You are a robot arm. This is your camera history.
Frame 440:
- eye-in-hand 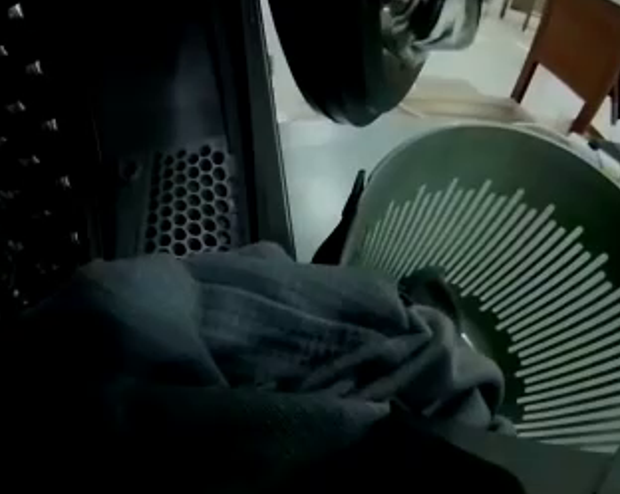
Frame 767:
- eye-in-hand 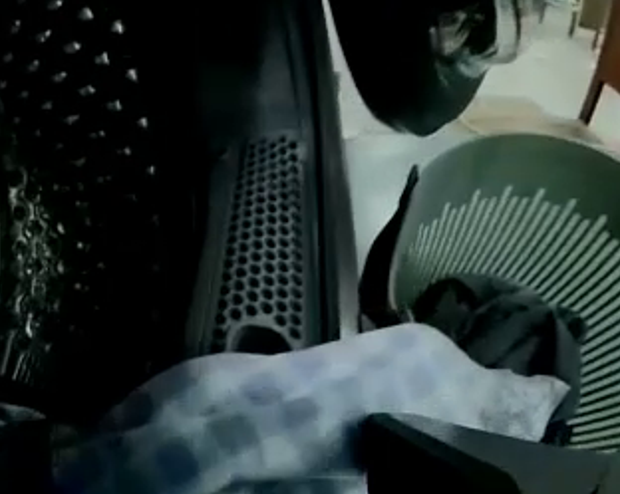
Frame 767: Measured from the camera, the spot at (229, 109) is 6.6 in away.
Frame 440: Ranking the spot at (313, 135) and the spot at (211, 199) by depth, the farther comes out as the spot at (313, 135).
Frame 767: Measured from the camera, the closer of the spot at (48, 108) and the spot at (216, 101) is the spot at (216, 101).
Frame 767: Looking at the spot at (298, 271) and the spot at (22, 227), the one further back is the spot at (22, 227).
